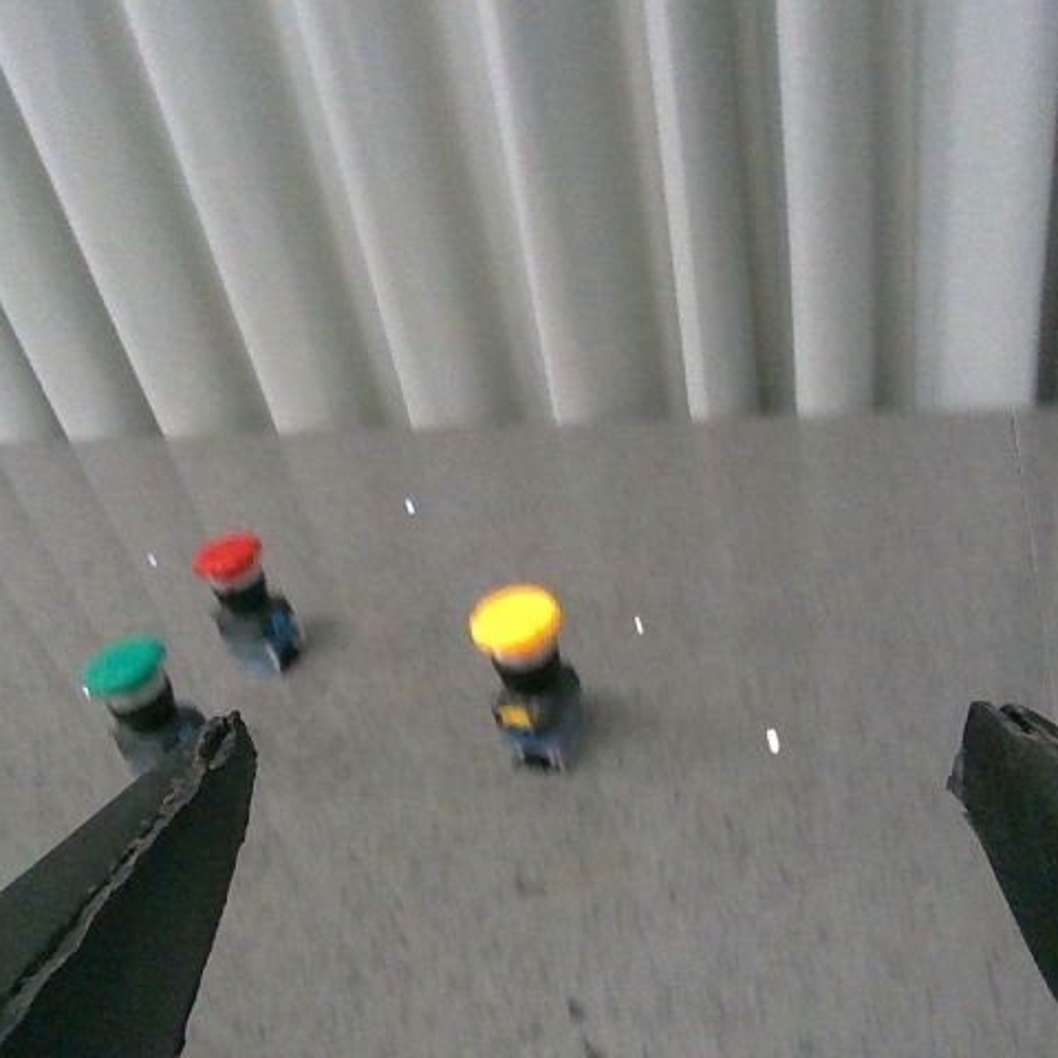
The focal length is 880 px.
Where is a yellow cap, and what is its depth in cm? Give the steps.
Location: (516, 618)
Edges: (473, 632), (561, 613)
Apparent size = sqrt((561 - 473)^2 + (632 - 613)^2) = 90 px
True size: about 3.7 cm
Depth = focal length * true size / apparent size = 880 * 3.7 / 90 = 36.2 cm
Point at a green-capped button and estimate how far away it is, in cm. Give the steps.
Location: (128, 662)
Edges: (84, 687), (165, 647)
Apparent size = sqrt((165 - 84)^2 + (687 - 647)^2) = 90 px
True size: about 3.9 cm
Depth = focal length * true size / apparent size = 880 * 3.9 / 90 = 38.1 cm
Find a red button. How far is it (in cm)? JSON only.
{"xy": [228, 556], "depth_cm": 47.2}
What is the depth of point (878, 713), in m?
0.378
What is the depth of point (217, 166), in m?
0.703
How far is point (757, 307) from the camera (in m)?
0.660
